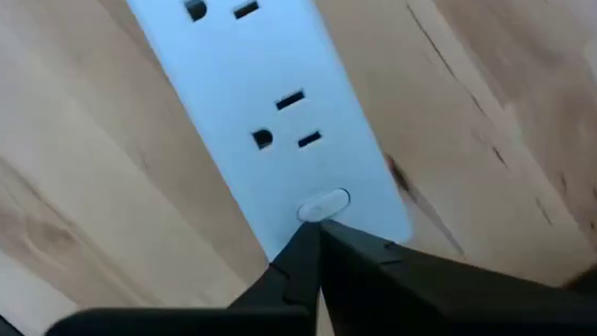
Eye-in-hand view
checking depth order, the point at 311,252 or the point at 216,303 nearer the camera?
point at 311,252
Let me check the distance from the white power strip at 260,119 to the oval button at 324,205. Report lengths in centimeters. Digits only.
3.1
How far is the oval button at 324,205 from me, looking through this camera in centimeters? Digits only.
10.2
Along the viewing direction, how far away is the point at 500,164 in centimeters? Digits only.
12.7
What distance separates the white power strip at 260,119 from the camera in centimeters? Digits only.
9.5
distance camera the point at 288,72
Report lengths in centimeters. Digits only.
9.4
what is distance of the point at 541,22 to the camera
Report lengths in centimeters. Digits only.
12.2
